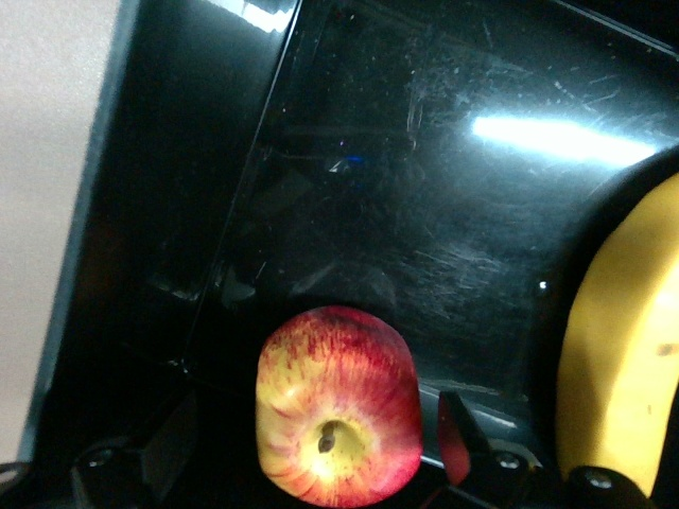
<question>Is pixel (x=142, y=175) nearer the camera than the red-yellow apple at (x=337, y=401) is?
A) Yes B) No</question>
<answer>A</answer>
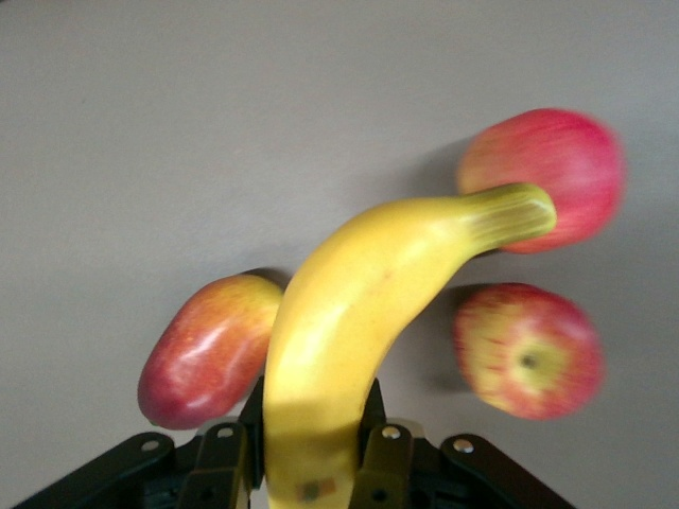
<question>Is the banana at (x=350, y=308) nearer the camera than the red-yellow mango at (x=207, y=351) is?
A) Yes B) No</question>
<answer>A</answer>
